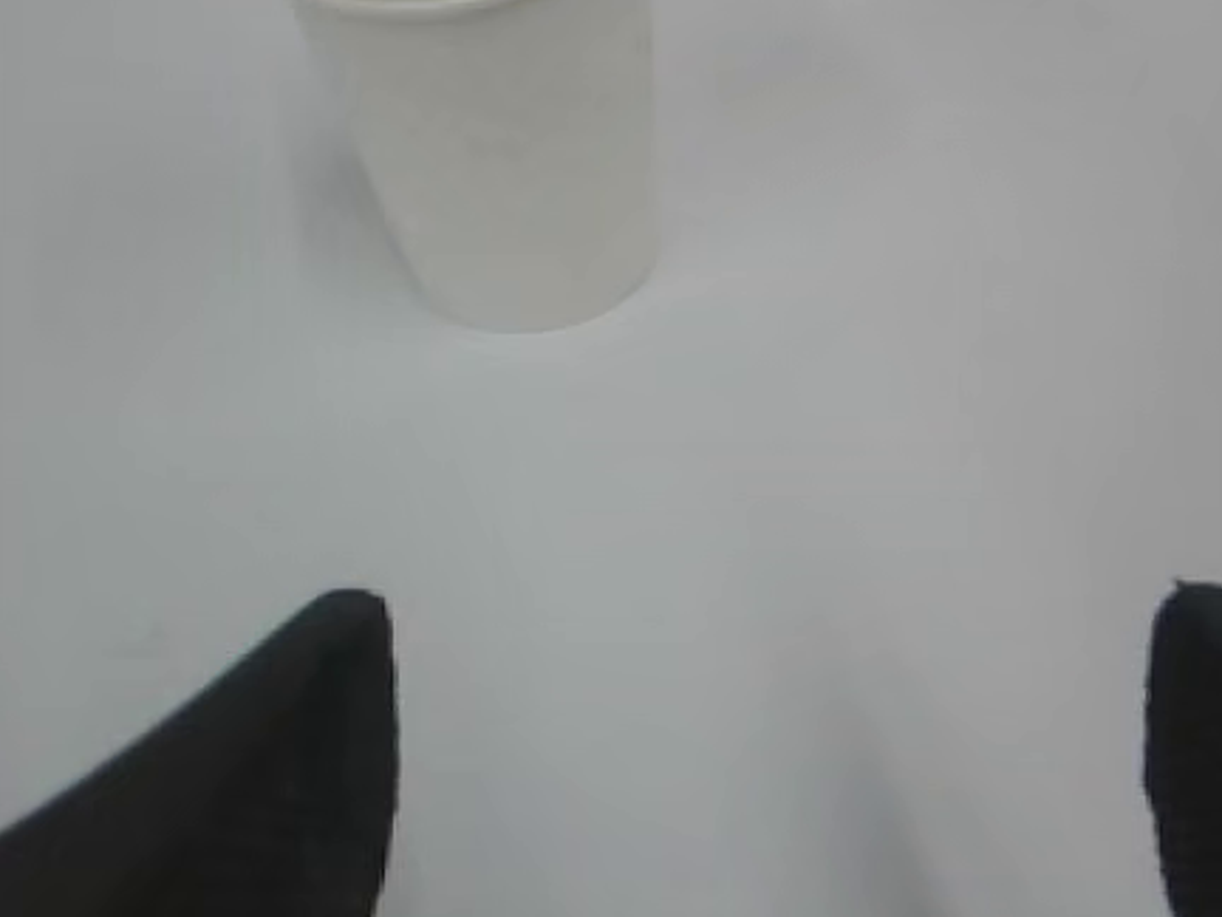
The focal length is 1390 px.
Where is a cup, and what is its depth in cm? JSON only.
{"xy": [479, 46], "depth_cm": 22.6}
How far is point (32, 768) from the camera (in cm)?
21.8
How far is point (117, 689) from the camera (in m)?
0.228
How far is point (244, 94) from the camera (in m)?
0.349
